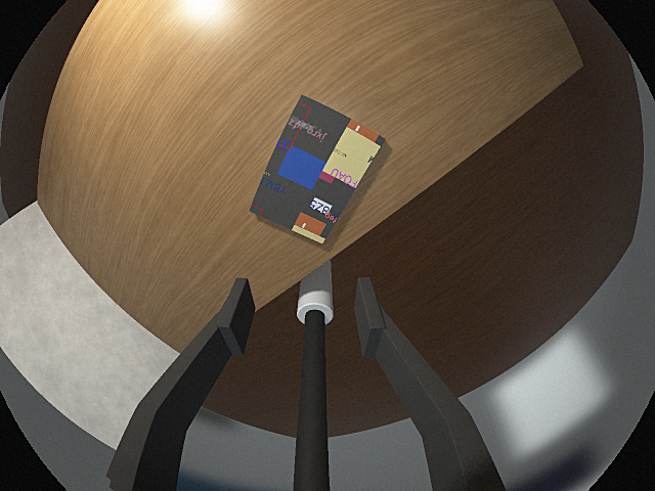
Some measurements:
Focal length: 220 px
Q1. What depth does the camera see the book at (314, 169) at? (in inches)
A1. 14.2 in

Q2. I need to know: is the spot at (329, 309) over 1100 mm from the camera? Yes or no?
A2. No

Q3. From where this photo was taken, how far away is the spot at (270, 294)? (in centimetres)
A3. 51.6 cm

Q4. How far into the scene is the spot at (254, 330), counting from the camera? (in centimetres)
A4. 163.4 cm

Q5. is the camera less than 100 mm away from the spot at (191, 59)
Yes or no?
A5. No

